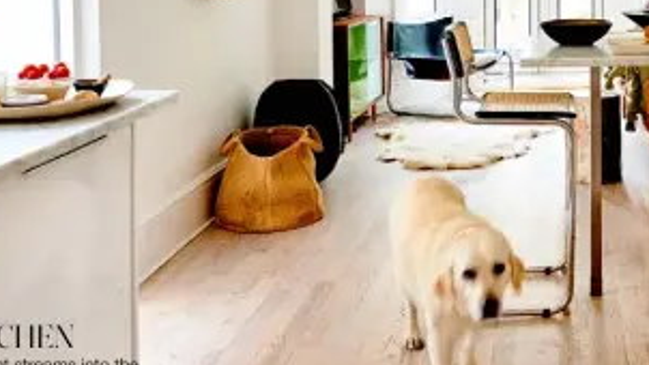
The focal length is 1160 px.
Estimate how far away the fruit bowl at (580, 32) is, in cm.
436.3
